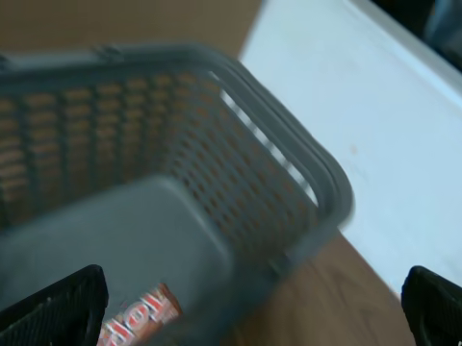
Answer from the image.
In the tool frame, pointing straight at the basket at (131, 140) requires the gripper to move down.
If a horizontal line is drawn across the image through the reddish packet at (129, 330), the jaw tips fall above it.
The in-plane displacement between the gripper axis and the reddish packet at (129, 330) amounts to 15.1cm left and 27.0cm down.
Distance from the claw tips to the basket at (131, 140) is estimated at 40.6cm.
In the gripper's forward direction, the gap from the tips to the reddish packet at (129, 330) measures 18.6cm.
